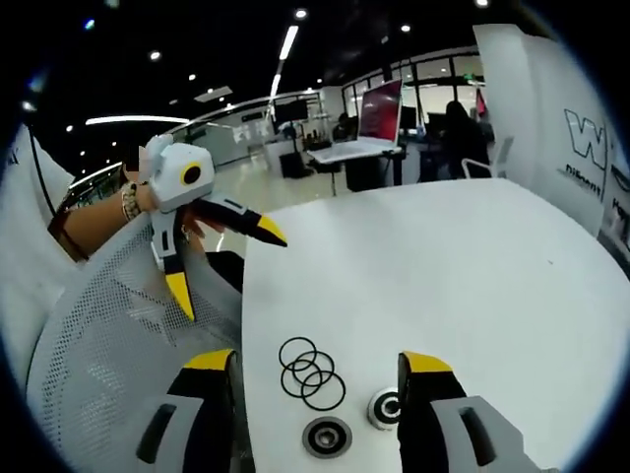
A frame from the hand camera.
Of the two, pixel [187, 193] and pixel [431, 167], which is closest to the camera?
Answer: pixel [187, 193]
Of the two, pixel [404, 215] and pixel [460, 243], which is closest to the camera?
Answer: pixel [460, 243]
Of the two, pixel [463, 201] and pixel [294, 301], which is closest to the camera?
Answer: pixel [294, 301]
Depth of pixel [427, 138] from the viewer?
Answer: It's about 175.7 centimeters away.
